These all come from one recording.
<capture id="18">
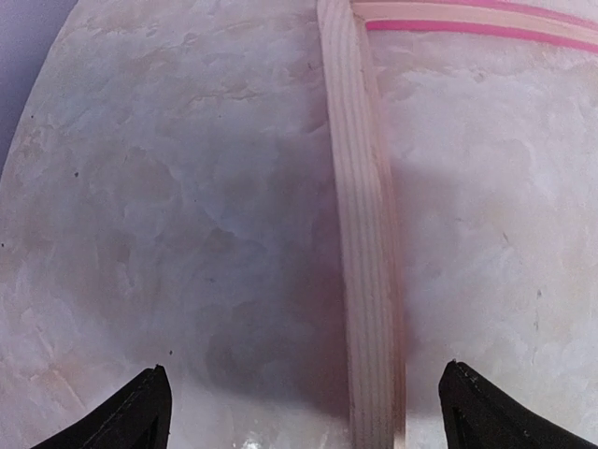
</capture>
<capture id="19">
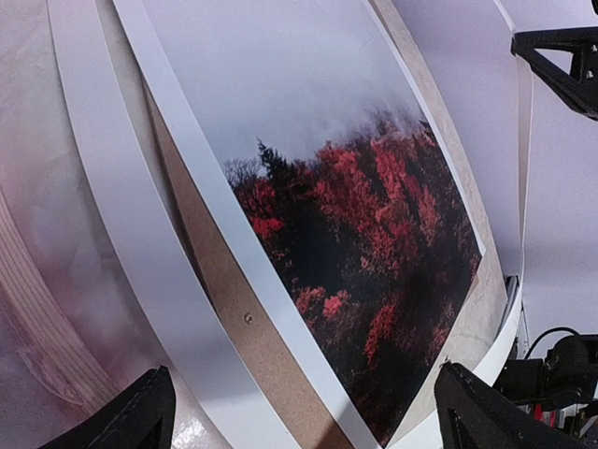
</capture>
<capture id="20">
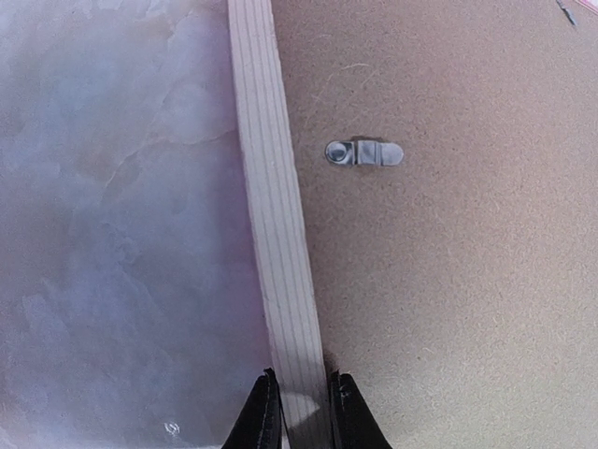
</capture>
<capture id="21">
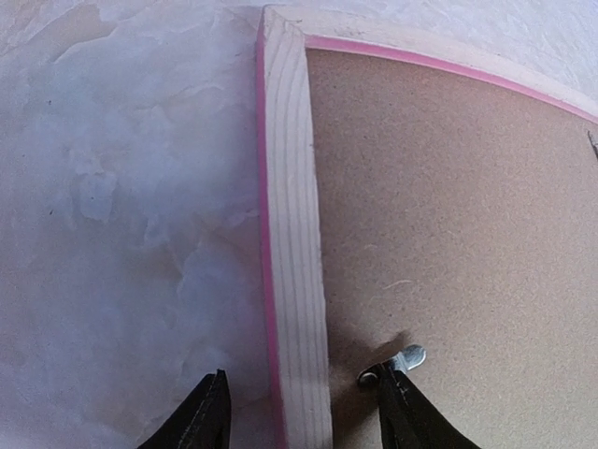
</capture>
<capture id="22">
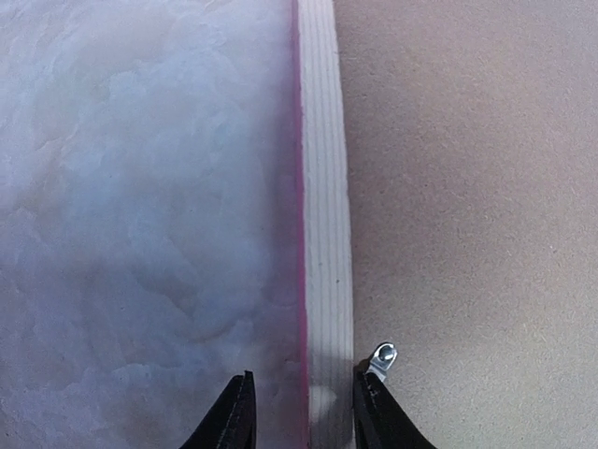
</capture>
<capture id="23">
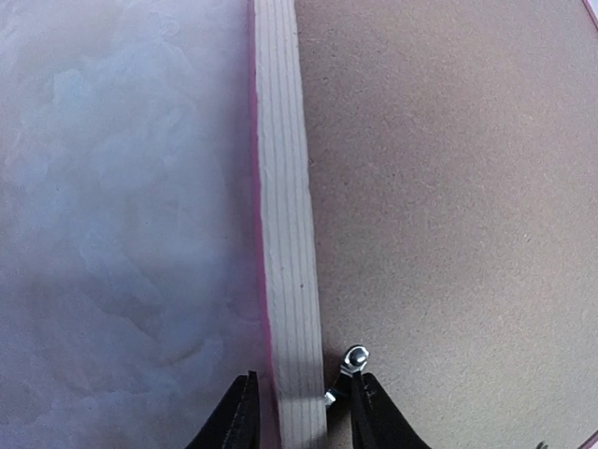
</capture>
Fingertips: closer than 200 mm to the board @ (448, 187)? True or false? true
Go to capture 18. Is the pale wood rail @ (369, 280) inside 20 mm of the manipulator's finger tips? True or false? false
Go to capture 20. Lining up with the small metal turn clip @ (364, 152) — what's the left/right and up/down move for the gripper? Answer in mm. right: 21 mm, up: 61 mm
